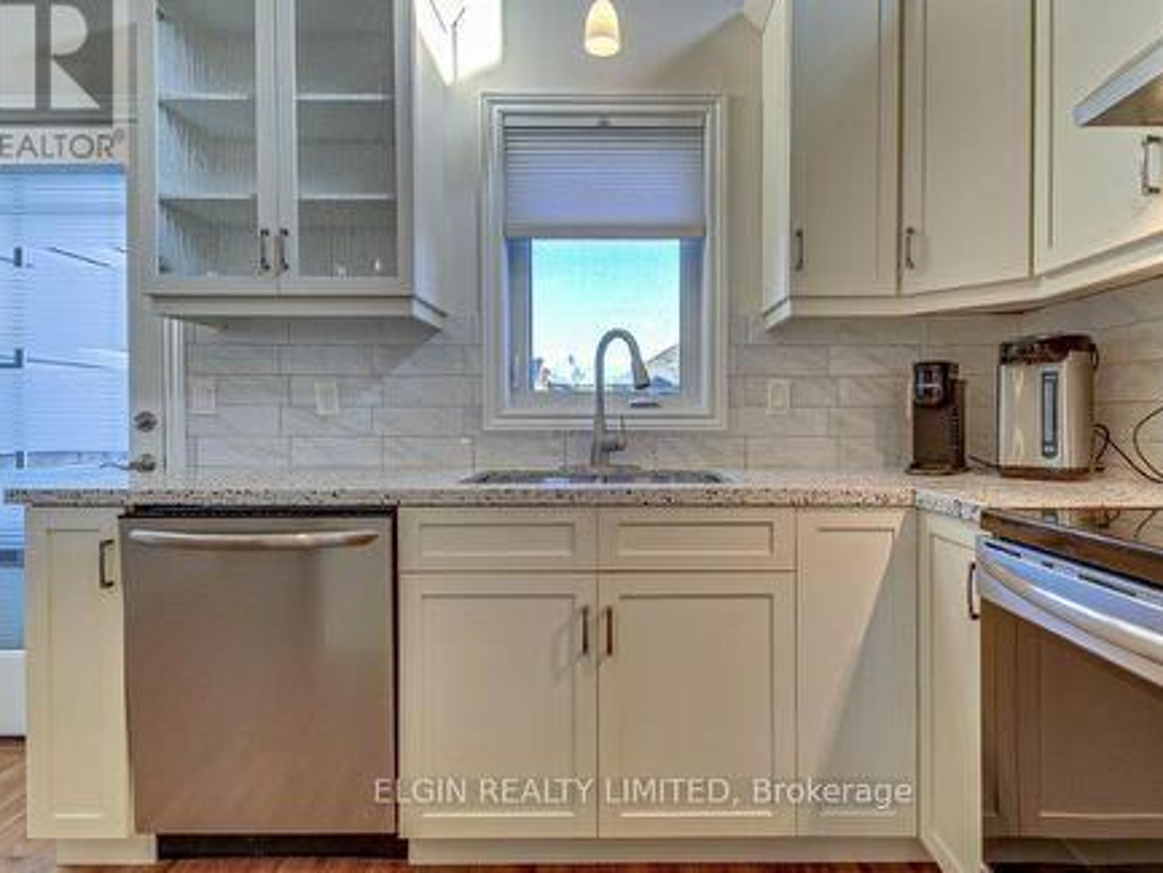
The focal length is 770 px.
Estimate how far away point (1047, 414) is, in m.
1.881
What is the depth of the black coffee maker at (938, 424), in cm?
215.8
